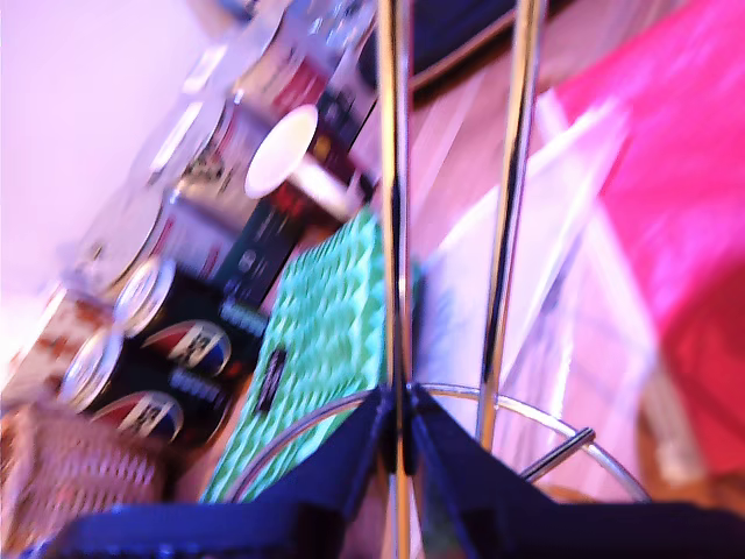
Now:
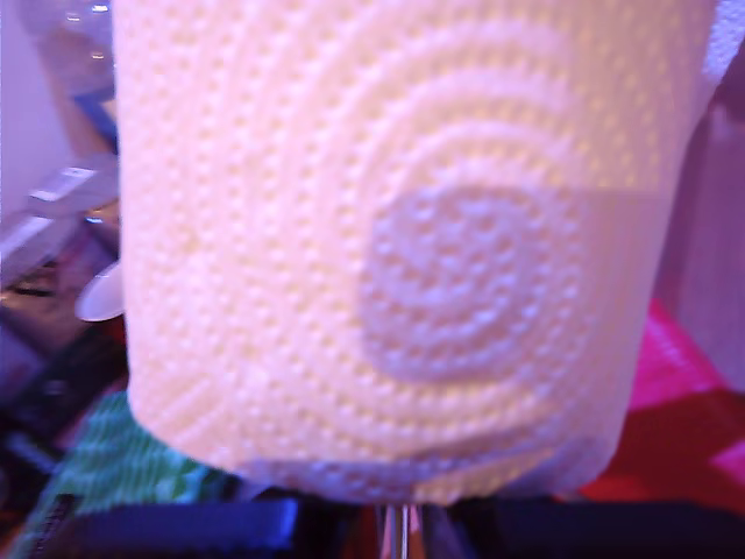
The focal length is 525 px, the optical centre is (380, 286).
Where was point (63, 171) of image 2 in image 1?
[204, 54]
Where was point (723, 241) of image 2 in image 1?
out of view
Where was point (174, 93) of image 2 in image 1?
out of view
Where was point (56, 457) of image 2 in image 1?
[266, 319]
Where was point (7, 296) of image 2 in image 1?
[187, 183]
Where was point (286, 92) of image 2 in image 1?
out of view
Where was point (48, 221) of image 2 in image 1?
[202, 104]
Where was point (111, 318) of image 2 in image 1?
[277, 185]
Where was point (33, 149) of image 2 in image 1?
[172, 40]
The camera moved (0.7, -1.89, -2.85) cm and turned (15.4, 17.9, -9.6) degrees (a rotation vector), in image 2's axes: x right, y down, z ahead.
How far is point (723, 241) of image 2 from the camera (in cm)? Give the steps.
In image 1: out of view, so can't triangulate
Depth: about 33.9 cm
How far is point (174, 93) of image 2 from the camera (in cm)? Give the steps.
In image 1: out of view, so can't triangulate
Depth: about 6.1 cm
